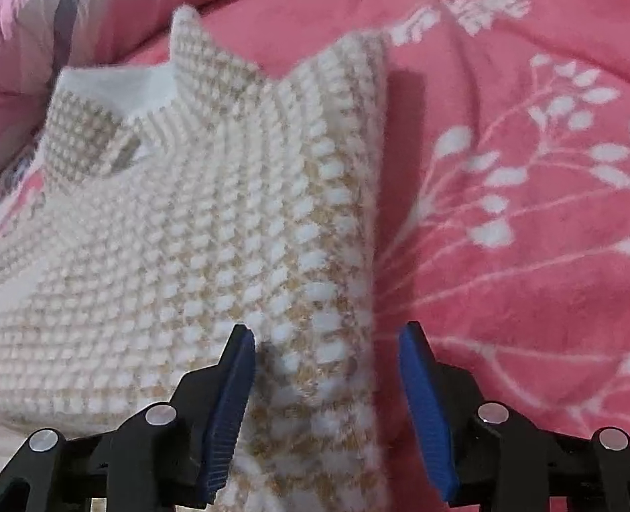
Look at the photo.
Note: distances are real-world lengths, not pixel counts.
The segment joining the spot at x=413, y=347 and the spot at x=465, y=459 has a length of 1.5 in.
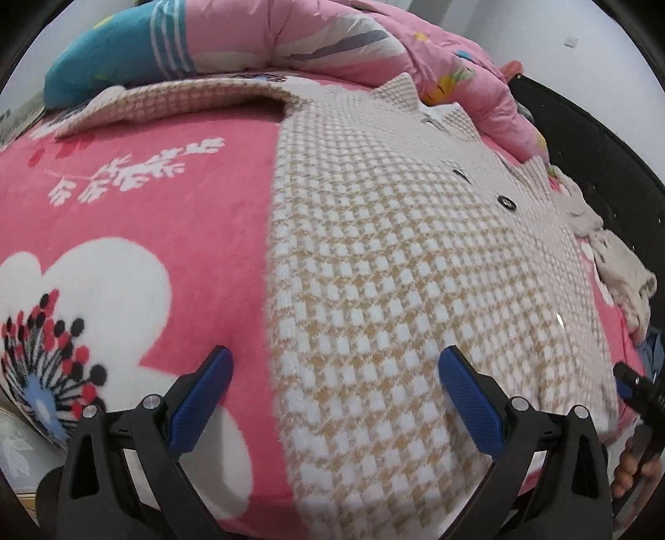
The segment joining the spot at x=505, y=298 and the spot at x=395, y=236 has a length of 3.5 in.
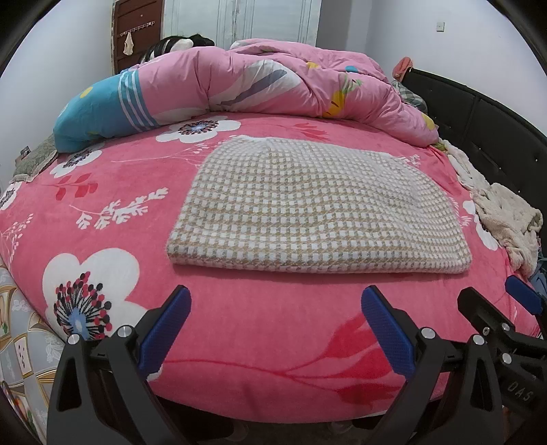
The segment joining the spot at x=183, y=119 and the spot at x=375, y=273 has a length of 29.4 in.
